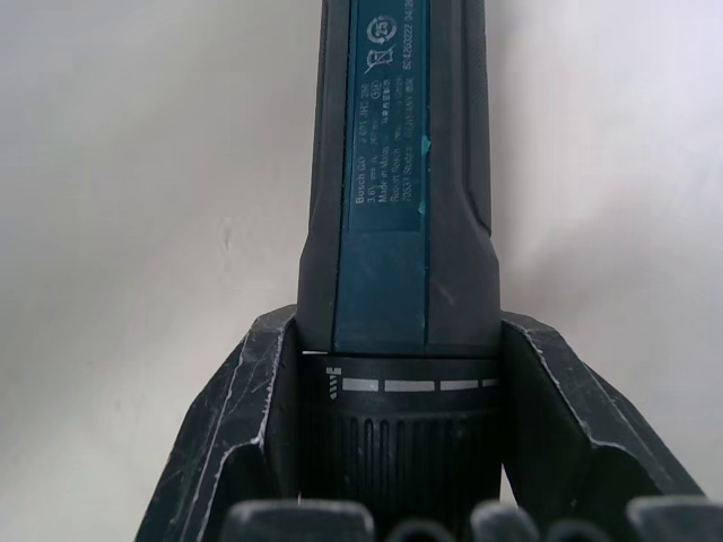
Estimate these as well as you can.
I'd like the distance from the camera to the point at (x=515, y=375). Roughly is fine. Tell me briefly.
The distance between the lens and the point at (x=515, y=375) is 76 mm.
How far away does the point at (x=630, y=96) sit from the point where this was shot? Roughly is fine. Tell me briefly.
In camera coordinates, the point at (x=630, y=96) has a depth of 113 mm.
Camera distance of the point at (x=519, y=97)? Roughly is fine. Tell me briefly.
From where the picture was taken, the point at (x=519, y=97) is about 117 mm away.
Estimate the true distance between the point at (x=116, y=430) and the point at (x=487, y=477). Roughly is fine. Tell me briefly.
From the point at (x=116, y=430) to the point at (x=487, y=477) it is 96 mm.
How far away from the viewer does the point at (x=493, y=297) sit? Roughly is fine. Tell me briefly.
Relative to the camera, the point at (x=493, y=297) sits at a depth of 78 mm.
